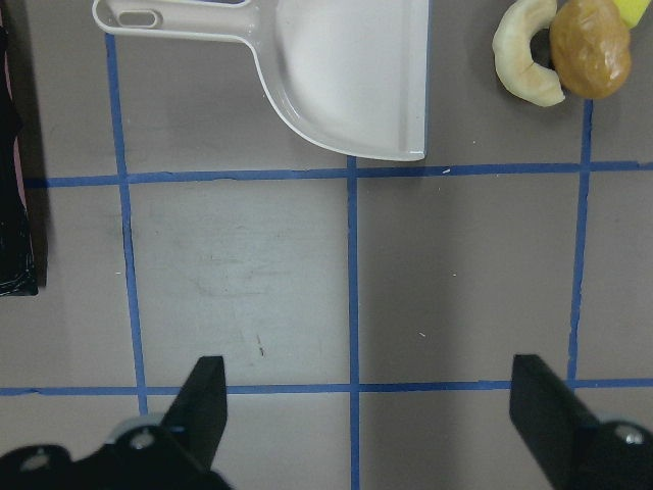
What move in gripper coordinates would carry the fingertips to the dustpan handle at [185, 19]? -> Left 5.6 in, up 6.8 in, forward 10.9 in
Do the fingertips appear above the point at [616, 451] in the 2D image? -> Yes
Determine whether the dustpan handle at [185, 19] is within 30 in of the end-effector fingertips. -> Yes
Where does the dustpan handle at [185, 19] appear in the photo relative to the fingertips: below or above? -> Above
